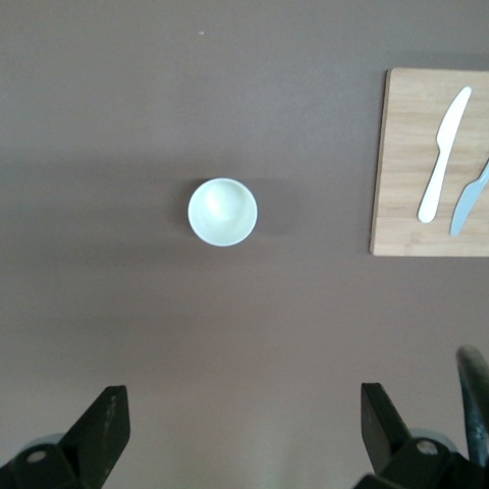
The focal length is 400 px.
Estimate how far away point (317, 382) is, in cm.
59.5
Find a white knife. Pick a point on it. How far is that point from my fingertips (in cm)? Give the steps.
Where the fingertips would meet: at (244, 389), depth ≈ 16.4 cm
White knife: at (447, 129), depth ≈ 49.4 cm
Forward = object depth − fingertip depth = 49.4 − 16.4 = 33.0 cm
Right of the fingertips ≈ 23.5 cm
Down from the fingertips ≈ -20.6 cm
Distance = √(forward² + right² + down²) = √(33.0² + 23.5² + (-20.6)²) = 45.4 cm
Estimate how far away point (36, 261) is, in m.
0.517
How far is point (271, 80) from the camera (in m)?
0.479
